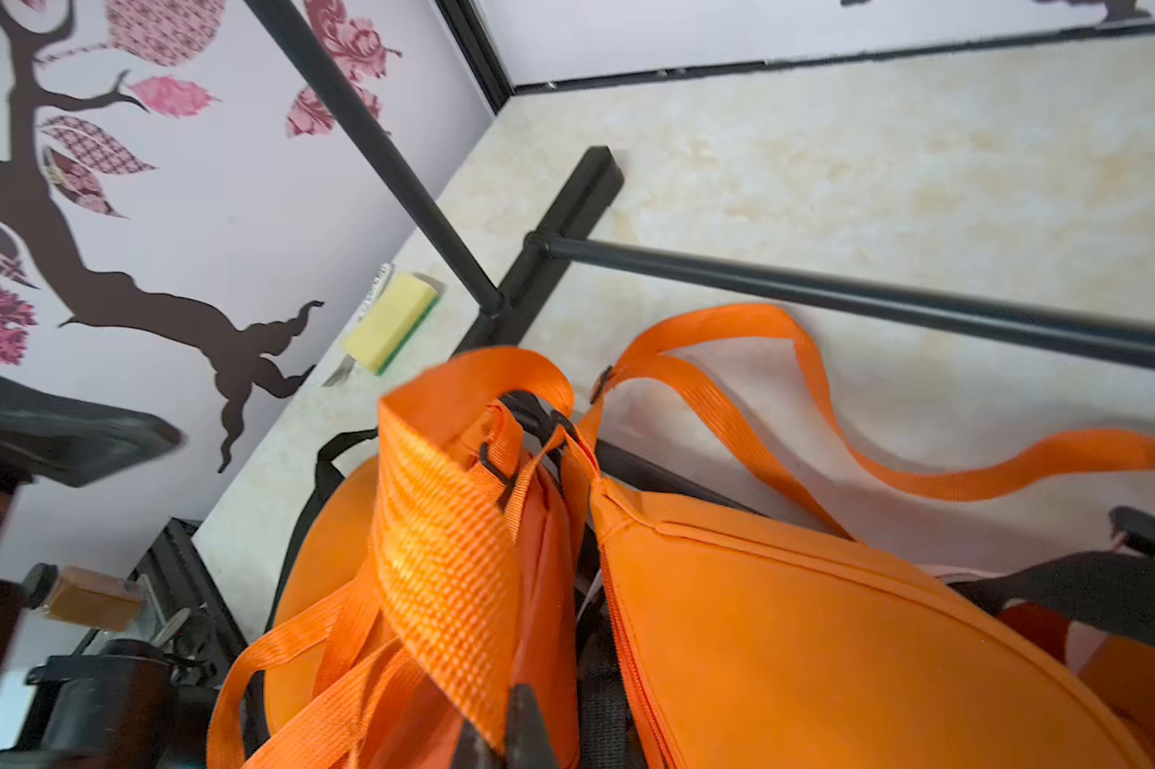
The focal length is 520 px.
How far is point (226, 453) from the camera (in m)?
0.707
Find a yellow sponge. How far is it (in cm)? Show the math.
Position in the image: (407, 298)
Edges: (357, 362), (421, 280)
Apparent size = sqrt((421 - 357)^2 + (362 - 280)^2) = 104 px
Real size: about 11.6 cm
Distance = focal length * real size / apparent size = 520 * 11.6 / 104 = 58.0 cm
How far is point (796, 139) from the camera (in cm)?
44.8
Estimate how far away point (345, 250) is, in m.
0.721
